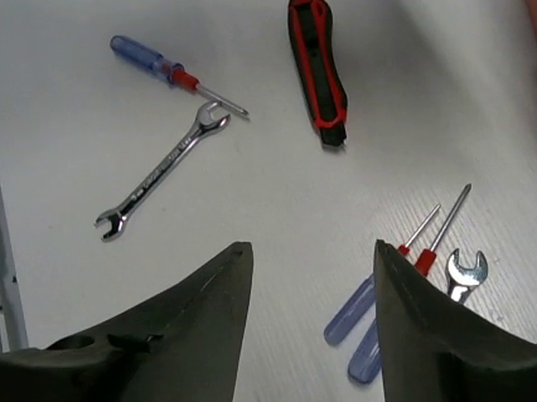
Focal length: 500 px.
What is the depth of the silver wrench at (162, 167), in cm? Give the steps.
Physical span ~ 12.2 cm
Endpoints: (110, 222), (211, 117)
Span in the image = sqrt((211 - 110)**2 + (222 - 117)**2) = 146 px
Depth = focal length * physical span / span in the image = 500 * 12.2 / 146 = 41.8 cm
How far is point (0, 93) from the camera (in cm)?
47.5
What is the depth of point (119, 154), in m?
0.432
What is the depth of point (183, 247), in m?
0.394
